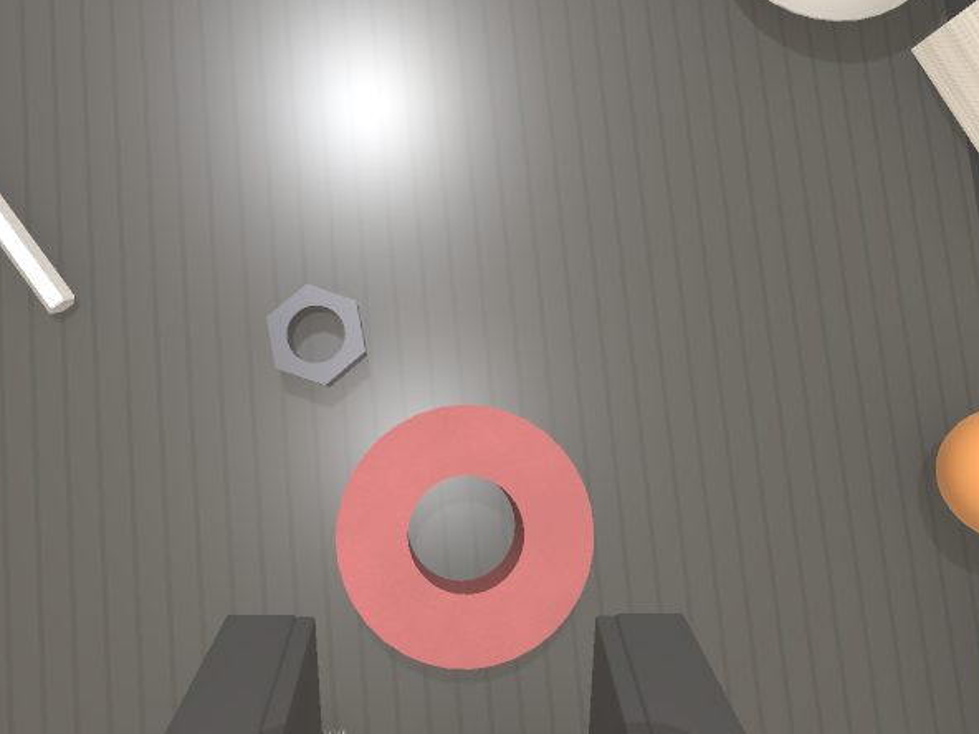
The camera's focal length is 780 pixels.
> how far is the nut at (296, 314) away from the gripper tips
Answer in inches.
That's about 5.7 in.
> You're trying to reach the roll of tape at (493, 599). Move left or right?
I'd say right.
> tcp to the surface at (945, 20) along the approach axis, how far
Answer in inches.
About 7.8 in, forward only.
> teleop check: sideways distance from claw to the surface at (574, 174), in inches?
It comes to 1.5 in right.
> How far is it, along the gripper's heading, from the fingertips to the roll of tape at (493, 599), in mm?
101 mm from the fingertips.
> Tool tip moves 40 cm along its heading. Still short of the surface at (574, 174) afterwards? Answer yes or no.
no
